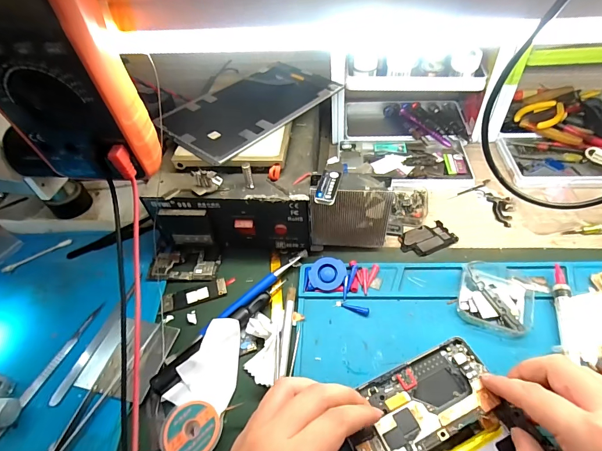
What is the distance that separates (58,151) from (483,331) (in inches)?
15.02

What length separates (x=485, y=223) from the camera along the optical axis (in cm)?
39.8

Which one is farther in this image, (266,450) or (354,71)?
(354,71)

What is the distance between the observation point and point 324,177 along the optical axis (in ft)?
1.08

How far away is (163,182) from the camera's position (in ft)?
1.15

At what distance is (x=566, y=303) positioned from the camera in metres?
0.30

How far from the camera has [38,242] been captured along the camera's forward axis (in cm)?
42.3

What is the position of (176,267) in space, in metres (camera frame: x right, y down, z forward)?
(-0.137, 0.046, 0.384)

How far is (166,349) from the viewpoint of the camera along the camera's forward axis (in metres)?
0.32

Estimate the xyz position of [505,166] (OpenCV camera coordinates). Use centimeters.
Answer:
(28.2, -8.1, 46.0)

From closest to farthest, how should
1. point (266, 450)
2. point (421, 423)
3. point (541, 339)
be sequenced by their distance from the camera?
point (266, 450) < point (421, 423) < point (541, 339)

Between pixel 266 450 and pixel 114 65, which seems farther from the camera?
pixel 114 65

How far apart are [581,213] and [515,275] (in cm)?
14.4

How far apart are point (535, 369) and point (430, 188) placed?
0.834 ft

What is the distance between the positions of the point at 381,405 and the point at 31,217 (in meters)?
0.45

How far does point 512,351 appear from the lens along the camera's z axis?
29.4cm

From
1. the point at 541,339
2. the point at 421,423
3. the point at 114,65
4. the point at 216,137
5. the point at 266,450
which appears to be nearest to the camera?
the point at 266,450

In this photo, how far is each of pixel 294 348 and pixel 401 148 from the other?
32.5cm

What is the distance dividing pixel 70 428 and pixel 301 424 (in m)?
0.19

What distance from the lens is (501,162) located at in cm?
46.9

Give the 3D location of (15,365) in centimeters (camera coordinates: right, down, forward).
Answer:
(-24.6, 12.1, 30.6)

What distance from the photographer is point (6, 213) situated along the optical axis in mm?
431

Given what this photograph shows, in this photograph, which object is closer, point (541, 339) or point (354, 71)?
point (541, 339)
